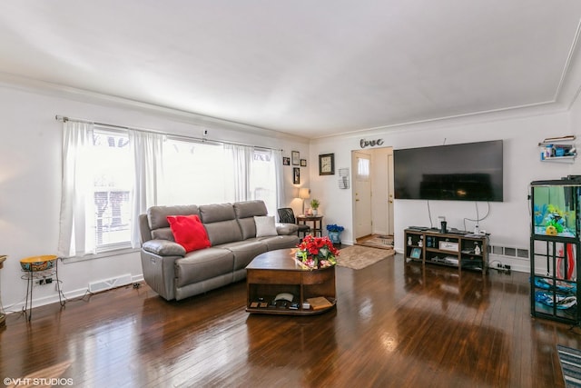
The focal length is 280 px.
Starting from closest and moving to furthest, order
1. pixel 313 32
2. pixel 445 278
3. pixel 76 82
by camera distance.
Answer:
pixel 313 32 → pixel 76 82 → pixel 445 278

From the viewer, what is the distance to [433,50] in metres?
2.45

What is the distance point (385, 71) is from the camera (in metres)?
2.88

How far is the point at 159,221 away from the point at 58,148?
4.66 ft

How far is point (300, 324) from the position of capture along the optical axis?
8.72 feet

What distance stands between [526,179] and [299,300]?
3996 millimetres

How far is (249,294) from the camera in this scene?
9.71 feet

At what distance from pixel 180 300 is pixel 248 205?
2019 millimetres

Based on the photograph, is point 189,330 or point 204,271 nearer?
point 189,330

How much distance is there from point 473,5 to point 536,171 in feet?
11.6

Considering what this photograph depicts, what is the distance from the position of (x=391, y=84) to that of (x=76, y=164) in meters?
3.93

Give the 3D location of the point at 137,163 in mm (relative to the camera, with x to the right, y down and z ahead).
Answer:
(-2167, -437, 3920)

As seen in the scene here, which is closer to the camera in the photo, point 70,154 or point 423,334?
point 423,334

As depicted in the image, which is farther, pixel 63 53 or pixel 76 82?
pixel 76 82

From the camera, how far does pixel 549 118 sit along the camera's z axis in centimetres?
412

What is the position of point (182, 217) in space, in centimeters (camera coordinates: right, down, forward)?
(-150, 33, 387)

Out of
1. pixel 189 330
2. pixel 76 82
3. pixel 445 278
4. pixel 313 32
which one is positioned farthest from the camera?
pixel 445 278

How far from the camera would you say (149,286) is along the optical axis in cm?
370

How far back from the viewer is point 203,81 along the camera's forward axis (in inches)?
122

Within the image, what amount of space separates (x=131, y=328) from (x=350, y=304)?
2.24 metres

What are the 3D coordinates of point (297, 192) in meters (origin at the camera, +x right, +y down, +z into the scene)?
(0.16, -0.04, 6.61)

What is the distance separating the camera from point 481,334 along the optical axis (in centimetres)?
243

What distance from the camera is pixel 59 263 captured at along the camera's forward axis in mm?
3299
